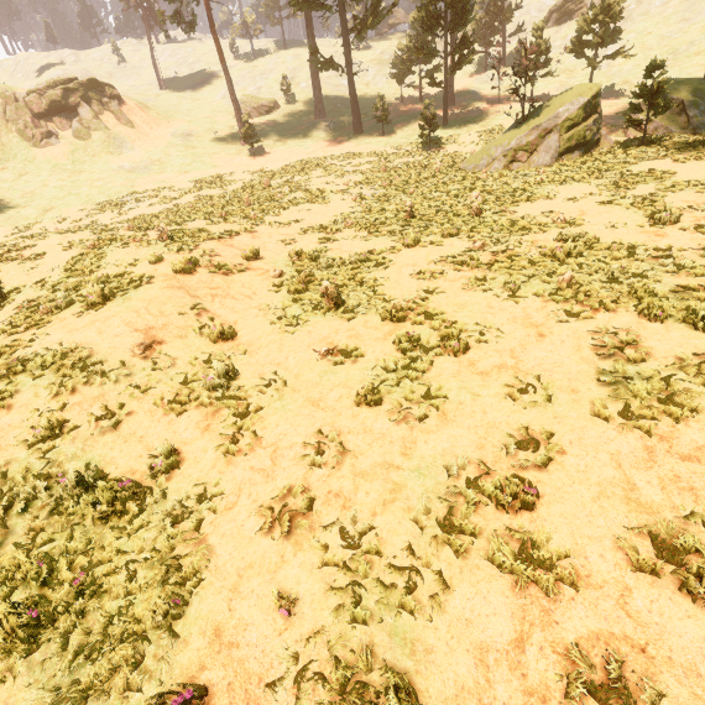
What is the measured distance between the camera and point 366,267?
1275cm

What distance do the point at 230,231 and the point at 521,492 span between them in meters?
14.6

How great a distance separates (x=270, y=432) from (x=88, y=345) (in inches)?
203

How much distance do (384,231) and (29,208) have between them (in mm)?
33898

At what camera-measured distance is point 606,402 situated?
626 cm

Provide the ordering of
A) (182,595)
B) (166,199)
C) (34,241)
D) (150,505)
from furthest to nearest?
(166,199), (34,241), (150,505), (182,595)

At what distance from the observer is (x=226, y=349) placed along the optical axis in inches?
369

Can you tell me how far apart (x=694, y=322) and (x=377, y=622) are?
293 inches

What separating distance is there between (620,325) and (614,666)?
598 centimetres

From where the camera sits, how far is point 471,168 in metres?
22.6

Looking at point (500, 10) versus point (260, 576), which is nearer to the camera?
point (260, 576)

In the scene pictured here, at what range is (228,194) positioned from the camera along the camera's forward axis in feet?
91.7

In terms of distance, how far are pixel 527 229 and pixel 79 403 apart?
43.2 feet

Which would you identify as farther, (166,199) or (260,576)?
(166,199)

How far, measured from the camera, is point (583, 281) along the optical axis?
30.8 feet

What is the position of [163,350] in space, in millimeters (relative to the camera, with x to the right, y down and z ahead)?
(-4419, -47, 9075)

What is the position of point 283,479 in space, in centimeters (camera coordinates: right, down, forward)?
(-106, 193, 604)

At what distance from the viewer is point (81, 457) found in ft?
22.2

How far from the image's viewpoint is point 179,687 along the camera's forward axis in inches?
159

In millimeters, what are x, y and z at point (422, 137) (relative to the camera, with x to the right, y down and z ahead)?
(5704, -17724, 32678)

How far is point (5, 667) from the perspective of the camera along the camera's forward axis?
4345mm

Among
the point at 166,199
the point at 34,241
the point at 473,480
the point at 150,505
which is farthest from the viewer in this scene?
the point at 166,199

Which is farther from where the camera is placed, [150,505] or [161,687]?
[150,505]
